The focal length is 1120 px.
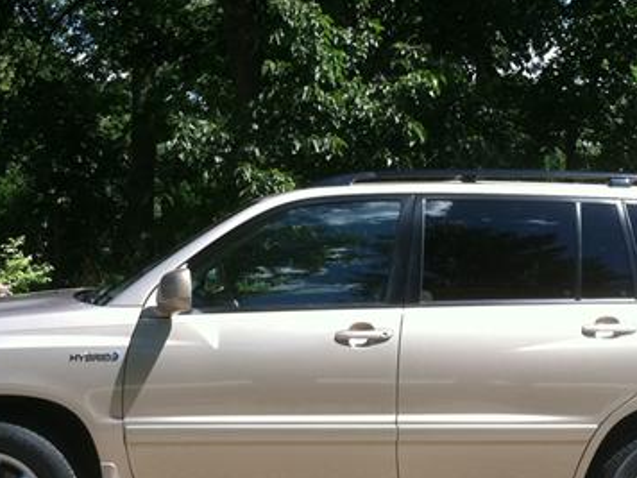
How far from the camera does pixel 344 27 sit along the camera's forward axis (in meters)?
10.6

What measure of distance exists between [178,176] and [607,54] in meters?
5.89

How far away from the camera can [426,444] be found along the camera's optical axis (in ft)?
15.0

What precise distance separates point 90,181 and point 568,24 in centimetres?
806

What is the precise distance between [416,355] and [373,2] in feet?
24.1

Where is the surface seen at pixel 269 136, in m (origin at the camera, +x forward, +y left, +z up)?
(10.12, 0.44, 0.91)

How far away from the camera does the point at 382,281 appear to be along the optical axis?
4.77 meters

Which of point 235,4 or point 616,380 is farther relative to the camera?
point 235,4

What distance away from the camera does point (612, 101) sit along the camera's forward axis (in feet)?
51.9

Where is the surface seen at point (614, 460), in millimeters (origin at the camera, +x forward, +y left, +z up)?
(4651, -1246, -933)

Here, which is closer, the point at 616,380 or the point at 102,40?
the point at 616,380

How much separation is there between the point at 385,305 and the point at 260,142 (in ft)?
18.3

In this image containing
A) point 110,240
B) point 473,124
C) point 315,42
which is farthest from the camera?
point 110,240

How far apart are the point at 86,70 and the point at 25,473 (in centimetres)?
1333

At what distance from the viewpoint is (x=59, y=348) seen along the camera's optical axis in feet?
15.3

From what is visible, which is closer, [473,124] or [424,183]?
[424,183]

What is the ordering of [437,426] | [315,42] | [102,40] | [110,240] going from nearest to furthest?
[437,426]
[315,42]
[102,40]
[110,240]

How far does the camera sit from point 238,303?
15.6 ft

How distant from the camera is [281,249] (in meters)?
4.86

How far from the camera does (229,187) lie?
10.2m

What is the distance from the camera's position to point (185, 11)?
1445 cm

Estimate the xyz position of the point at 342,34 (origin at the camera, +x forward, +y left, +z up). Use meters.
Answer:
(10.13, -0.22, 1.83)

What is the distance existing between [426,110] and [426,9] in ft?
6.32
